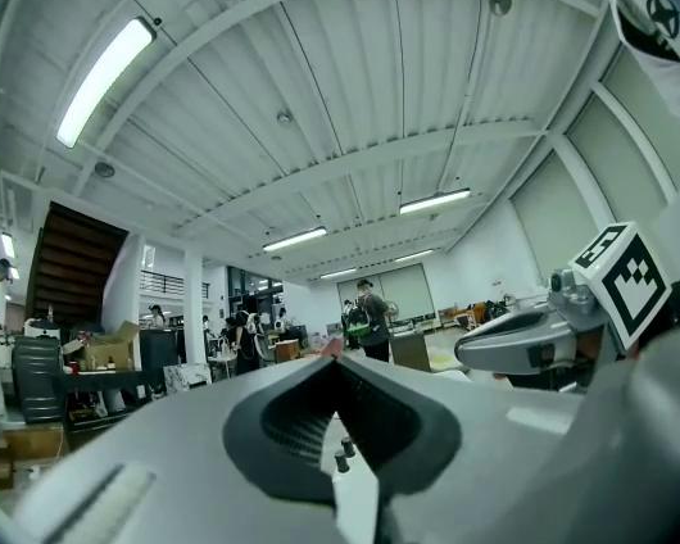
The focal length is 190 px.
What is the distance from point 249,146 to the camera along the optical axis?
1.534 meters

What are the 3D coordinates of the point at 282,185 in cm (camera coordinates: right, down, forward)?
(-66.3, -100.8, 207.2)

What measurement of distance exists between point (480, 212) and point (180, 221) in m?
5.569

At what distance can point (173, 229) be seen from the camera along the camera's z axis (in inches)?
95.61

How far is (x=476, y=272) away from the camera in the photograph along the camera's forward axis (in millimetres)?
4421

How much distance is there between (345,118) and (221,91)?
1.071 meters

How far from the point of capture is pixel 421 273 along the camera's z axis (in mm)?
4821

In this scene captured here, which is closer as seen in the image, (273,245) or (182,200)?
(182,200)

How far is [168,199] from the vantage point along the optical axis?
6.030ft

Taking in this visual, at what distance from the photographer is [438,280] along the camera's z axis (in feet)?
15.213

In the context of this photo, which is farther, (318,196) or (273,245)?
(273,245)

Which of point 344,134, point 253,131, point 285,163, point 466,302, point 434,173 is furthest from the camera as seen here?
point 466,302

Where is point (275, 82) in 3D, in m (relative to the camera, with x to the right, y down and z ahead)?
(-0.465, -1.378, 1.005)

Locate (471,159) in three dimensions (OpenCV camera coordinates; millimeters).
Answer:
(1870, -1550, 2188)

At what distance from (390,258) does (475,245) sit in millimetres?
2187

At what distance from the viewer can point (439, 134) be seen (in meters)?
1.696

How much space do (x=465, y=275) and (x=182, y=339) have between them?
6100 millimetres

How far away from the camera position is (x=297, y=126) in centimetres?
144.5

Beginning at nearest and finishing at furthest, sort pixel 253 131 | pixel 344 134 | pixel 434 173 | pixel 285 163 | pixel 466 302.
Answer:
pixel 253 131 < pixel 344 134 < pixel 285 163 < pixel 434 173 < pixel 466 302

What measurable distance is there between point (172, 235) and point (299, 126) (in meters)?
2.523

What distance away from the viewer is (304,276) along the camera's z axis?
15.089 ft

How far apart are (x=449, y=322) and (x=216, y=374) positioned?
5.180 m

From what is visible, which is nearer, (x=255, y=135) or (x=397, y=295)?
(x=255, y=135)
